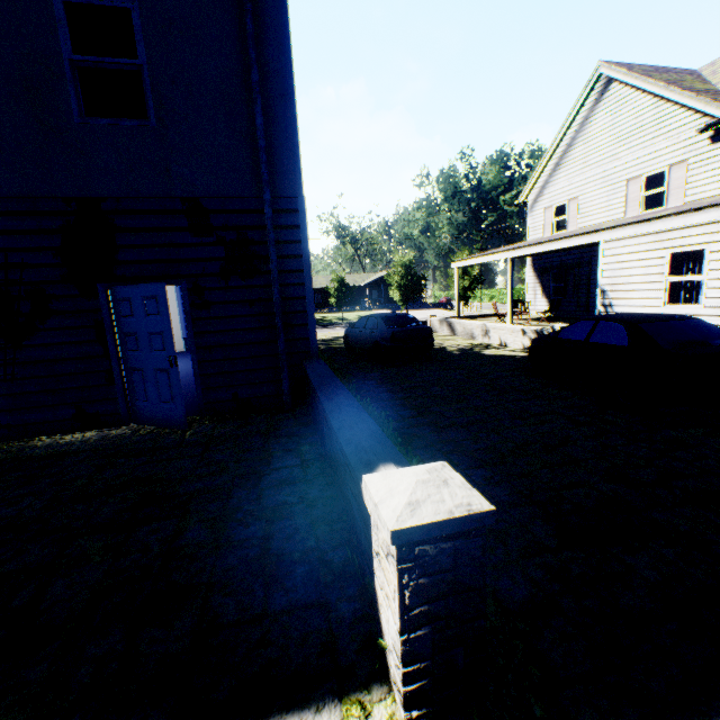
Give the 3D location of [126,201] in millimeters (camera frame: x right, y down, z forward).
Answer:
(-3473, -2351, 5355)

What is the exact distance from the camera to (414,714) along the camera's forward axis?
158 cm

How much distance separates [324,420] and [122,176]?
4770mm

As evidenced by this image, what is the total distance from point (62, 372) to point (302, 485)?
14.8 ft

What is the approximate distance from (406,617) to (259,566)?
1.47 meters

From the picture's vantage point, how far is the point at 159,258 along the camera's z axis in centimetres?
557

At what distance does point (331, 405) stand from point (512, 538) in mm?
2137

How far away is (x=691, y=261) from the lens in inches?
372

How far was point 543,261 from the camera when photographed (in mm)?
20906

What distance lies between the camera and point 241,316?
5.98m

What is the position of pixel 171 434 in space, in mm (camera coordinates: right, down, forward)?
(-2787, 1106, 5324)

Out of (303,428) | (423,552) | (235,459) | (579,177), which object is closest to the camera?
(423,552)

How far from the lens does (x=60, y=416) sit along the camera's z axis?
220 inches

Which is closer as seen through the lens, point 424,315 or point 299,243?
point 299,243

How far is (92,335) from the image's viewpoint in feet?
18.1

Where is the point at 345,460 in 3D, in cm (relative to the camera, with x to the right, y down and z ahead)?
(-10, 72, 257)

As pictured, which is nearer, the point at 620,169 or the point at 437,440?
the point at 437,440

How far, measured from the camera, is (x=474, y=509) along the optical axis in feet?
4.79

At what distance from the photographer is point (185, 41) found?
5211 mm

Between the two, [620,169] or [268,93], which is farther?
[620,169]

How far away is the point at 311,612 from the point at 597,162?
2161 cm

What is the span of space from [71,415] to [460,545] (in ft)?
21.1

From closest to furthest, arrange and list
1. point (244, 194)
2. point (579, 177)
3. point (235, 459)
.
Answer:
1. point (235, 459)
2. point (244, 194)
3. point (579, 177)
